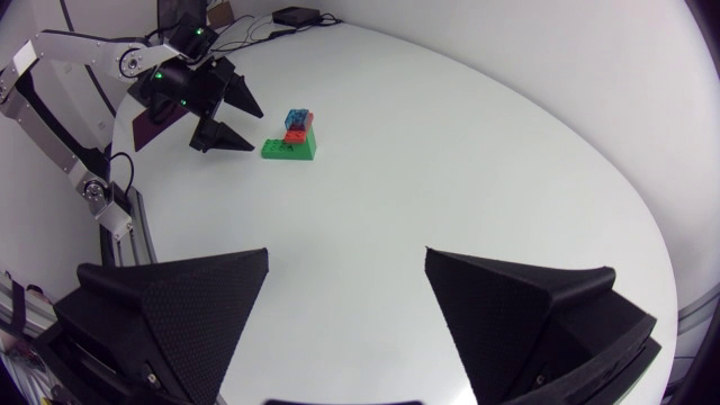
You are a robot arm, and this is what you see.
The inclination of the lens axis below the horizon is 57°.
